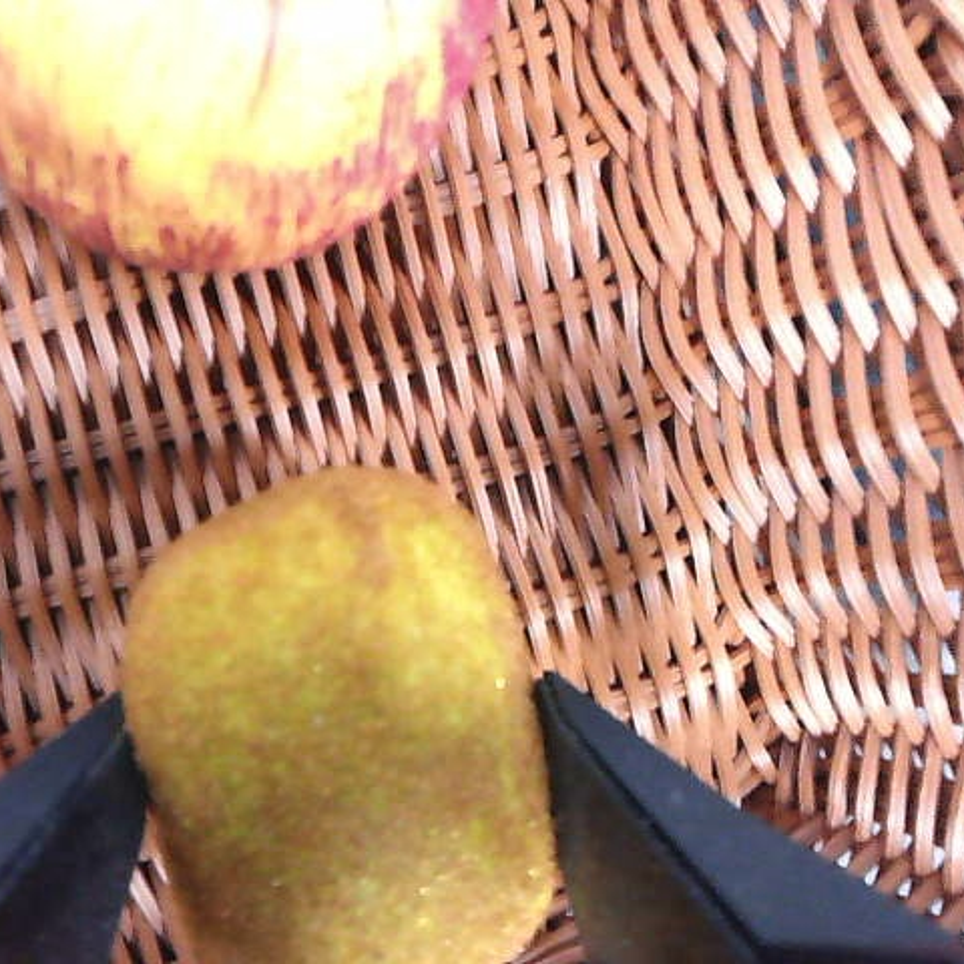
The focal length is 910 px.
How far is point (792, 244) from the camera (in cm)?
12.8
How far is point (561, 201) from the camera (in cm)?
15.5
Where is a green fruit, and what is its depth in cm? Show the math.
Position in the image: (326, 663)
Endpoints: (142, 760), (529, 698)
Size in the image = sqrt((529 - 142)^2 + (760 - 698)^2) = 392 px
Actual size: about 4.4 cm
Distance from the camera = focal length * actual size / size in the image = 910 * 4.4 / 392 = 10.2 cm
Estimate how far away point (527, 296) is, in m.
0.155
